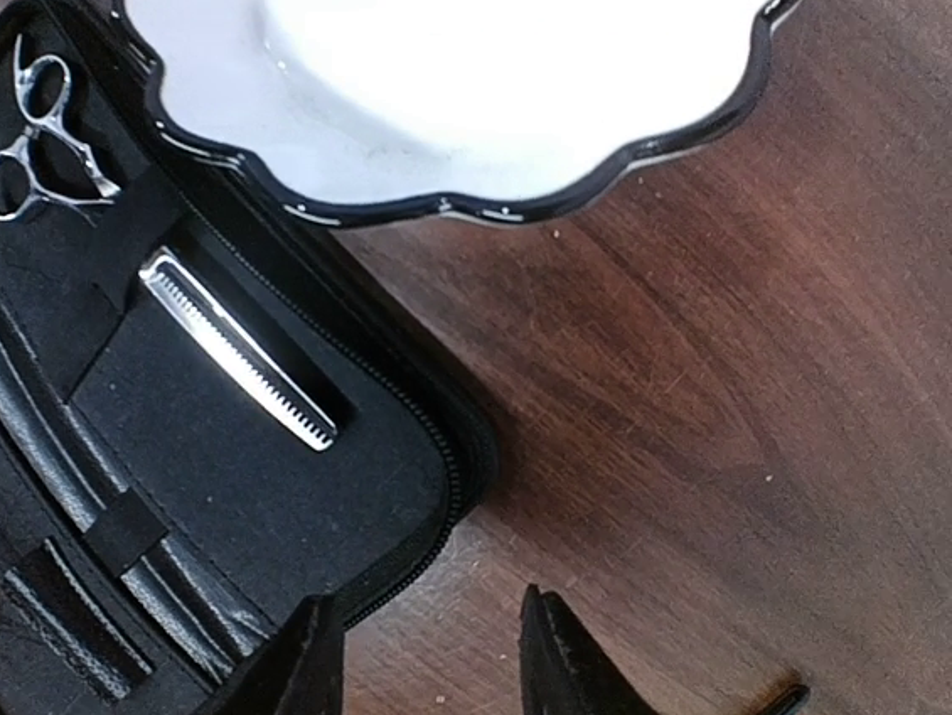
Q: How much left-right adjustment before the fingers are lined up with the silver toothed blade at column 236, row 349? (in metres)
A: 0.046 m to the left
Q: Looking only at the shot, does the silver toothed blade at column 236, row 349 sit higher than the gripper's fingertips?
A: yes
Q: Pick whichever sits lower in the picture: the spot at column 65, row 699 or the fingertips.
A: the spot at column 65, row 699
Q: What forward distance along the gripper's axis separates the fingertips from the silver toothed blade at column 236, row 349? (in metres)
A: 0.055 m
